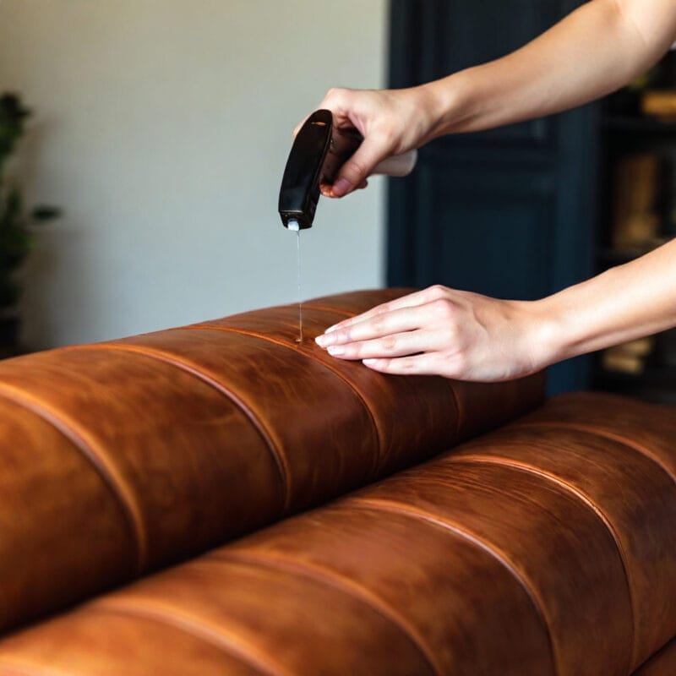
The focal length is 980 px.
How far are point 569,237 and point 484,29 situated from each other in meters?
0.86

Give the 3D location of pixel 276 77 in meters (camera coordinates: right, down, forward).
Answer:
(-0.24, -1.01, 3.79)

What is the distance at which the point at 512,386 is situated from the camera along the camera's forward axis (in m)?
1.29

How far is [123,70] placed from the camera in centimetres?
370

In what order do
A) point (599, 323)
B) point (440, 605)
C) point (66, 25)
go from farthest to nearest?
point (66, 25)
point (599, 323)
point (440, 605)

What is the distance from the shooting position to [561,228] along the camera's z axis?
3.75 meters

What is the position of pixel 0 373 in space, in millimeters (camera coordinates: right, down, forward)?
(-278, 29, 805)

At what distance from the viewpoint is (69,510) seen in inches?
27.2

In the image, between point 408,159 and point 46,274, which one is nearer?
point 408,159

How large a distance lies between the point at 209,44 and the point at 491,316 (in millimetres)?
2939

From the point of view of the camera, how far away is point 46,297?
3.85m

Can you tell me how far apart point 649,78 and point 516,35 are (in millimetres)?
603

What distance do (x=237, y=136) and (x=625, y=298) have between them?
2887mm

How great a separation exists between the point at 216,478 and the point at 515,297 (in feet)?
10.4

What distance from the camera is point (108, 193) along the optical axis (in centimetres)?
376

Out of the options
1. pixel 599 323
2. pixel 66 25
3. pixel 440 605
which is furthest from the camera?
pixel 66 25

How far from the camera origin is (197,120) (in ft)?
12.4

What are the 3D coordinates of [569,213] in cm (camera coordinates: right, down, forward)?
(88, -47, 372)

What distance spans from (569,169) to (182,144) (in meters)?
1.48

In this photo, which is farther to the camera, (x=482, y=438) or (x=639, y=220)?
(x=639, y=220)

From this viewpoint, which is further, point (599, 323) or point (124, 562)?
point (599, 323)

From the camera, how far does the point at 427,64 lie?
12.2 feet

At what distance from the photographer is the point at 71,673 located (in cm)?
57
